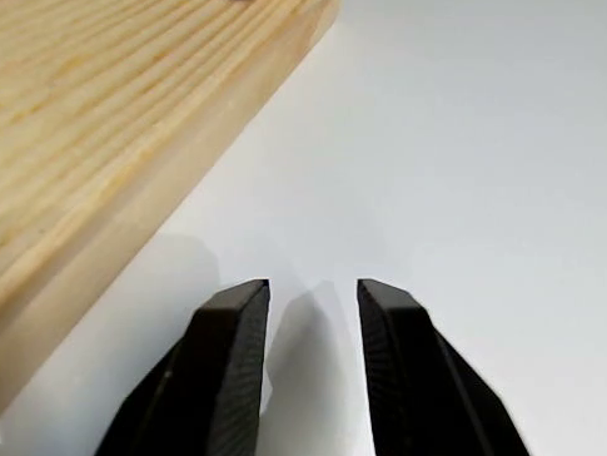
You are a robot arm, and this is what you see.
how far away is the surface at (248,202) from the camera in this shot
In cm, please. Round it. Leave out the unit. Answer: 14
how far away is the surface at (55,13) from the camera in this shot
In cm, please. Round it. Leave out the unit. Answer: 13
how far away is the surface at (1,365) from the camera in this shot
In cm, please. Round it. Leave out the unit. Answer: 8
